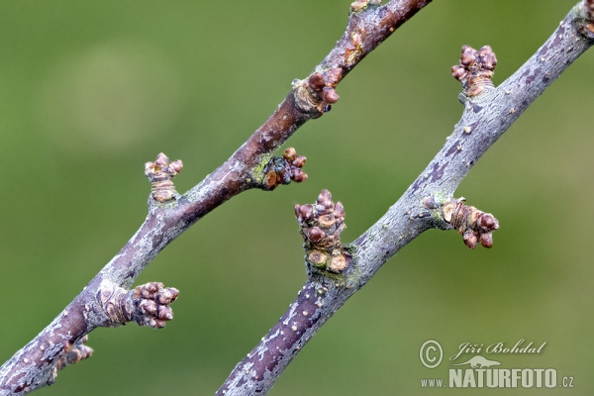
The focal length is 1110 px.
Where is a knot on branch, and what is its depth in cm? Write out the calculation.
Location: (323, 233)
Endpoints: (322, 190), (331, 271)
Span in pixels = √((331 - 322)² + (271 - 190)²) = 81 px
Actual span ≈ 1.6 cm
Depth = focal length × actual span / span in pixels = 1110 × 1.6 / 81 = 21.9 cm
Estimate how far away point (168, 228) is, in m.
0.222
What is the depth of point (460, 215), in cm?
21.2
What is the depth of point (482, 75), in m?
0.226
